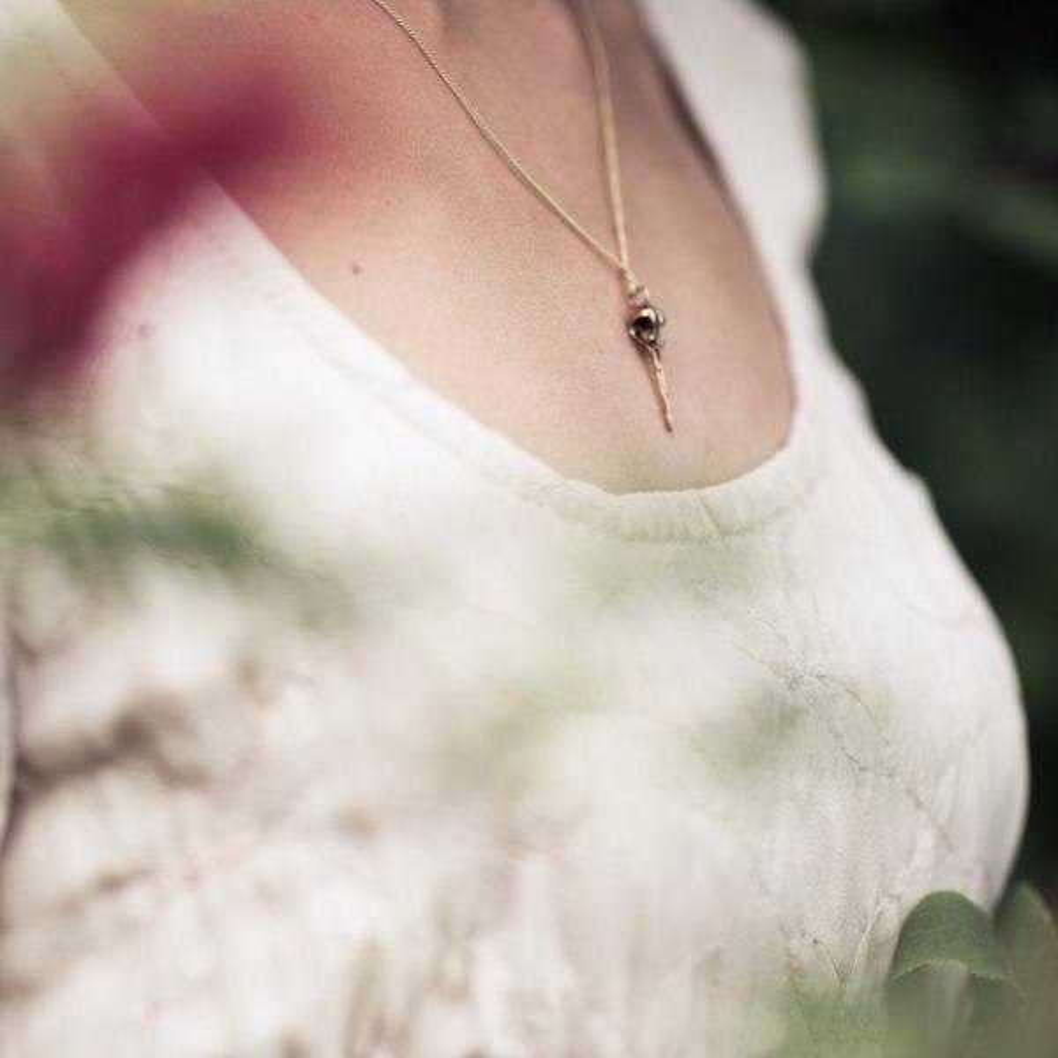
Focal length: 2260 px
Distance of the green leaf near x=949, y=938 from the lens?
17.8 in
From the camera's viewpoint, is the pendant closer in than the surface at x=219, y=205? Return a boolean.
false
Let me know the depth of the surface at x=388, y=690.
17.0 in
Say the depth of the surface at x=706, y=718.
17.7 in
How far back from the lens is the surface at x=669, y=752?
17.5 in
In three-dimensional space, how far apart are the pendant near x=649, y=341 and the green leaf near x=949, y=938?
5.9 in
